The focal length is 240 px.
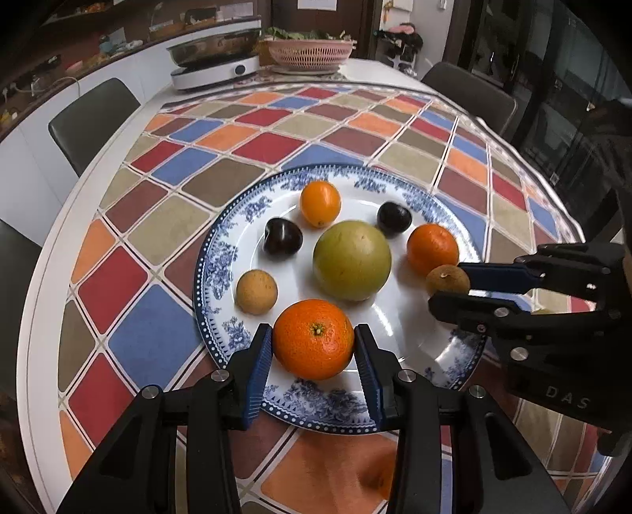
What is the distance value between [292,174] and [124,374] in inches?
8.51

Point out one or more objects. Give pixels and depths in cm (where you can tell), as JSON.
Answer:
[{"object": "tan longan", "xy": [256, 291], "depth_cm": 13.6}, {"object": "metal pan", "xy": [213, 54]}, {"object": "blue-and-white plate", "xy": [221, 268], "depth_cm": 15.7}, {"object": "orange", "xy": [314, 339], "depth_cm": 10.0}, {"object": "brown longan", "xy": [448, 278], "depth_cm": 12.4}, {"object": "checkered tablecloth", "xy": [252, 138], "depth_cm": 27.2}]

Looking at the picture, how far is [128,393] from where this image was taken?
11.4 centimetres

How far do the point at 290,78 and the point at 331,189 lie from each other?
19.73 inches

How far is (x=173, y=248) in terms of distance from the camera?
178mm

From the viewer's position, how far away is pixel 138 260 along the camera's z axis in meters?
0.170

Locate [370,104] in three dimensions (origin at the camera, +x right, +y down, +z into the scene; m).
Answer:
(0.106, -0.304, 0.366)

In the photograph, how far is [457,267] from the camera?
127mm

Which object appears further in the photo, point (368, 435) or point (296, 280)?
point (296, 280)

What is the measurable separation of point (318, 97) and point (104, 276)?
17.06 inches

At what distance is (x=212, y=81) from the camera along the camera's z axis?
0.412 meters

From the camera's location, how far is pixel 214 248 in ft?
0.537

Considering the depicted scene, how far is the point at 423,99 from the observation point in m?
0.437

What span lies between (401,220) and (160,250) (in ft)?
0.650

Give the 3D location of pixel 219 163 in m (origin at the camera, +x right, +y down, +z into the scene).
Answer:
(-0.106, -0.119, 0.242)

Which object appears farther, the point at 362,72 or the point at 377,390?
the point at 362,72

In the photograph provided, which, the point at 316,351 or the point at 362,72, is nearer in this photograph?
the point at 316,351

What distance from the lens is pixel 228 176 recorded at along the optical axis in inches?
8.99
